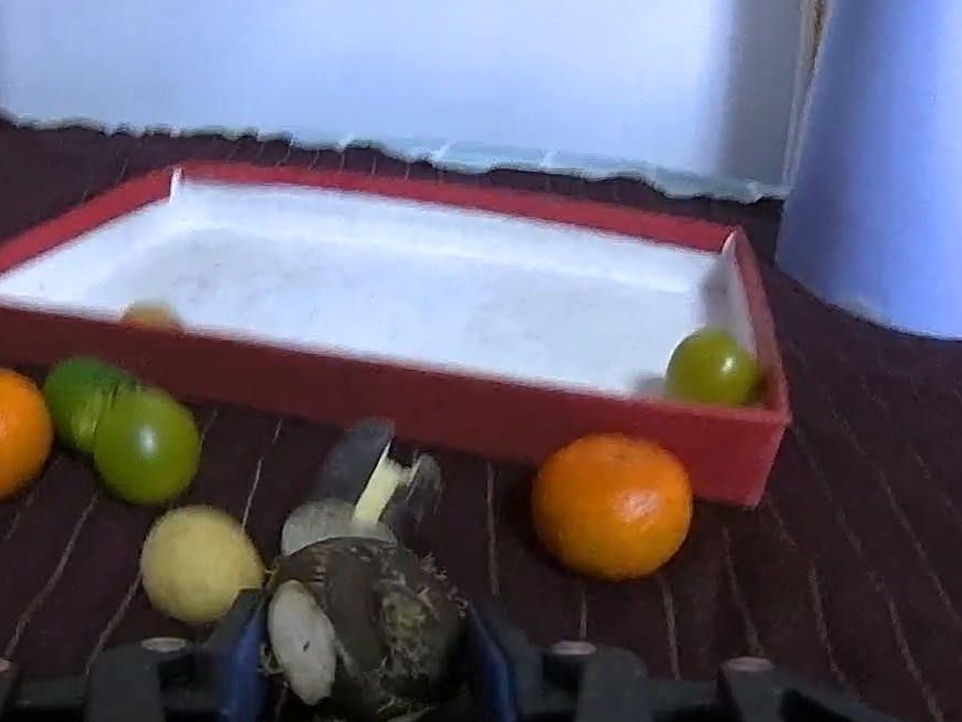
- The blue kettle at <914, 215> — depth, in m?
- Around 0.349 meters.
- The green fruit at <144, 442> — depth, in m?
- Around 0.227 meters.
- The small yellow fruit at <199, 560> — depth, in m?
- Around 0.189 meters.
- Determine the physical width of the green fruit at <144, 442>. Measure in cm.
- It's about 3.3 centimeters across.
